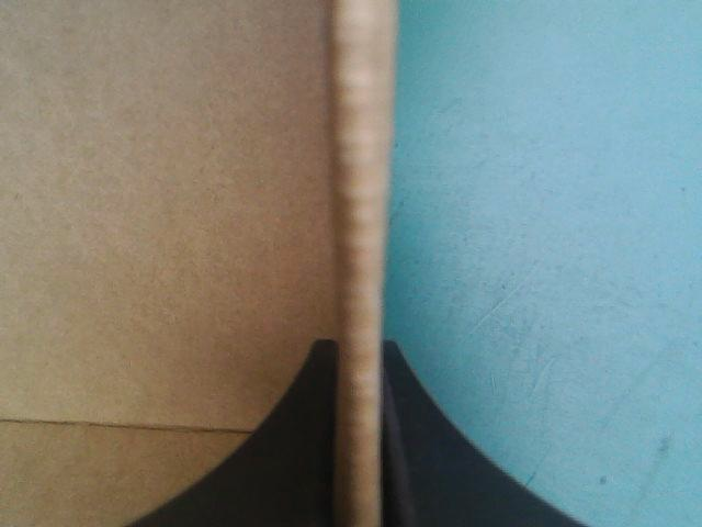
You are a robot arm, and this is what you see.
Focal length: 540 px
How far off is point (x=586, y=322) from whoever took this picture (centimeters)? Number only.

31.8

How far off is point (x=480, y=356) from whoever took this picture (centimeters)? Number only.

32.4

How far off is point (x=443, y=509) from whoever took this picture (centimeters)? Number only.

6.2

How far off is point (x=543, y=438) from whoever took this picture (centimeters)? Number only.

31.0

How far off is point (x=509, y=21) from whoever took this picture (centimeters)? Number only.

35.6

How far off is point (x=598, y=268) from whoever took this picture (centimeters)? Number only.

32.2

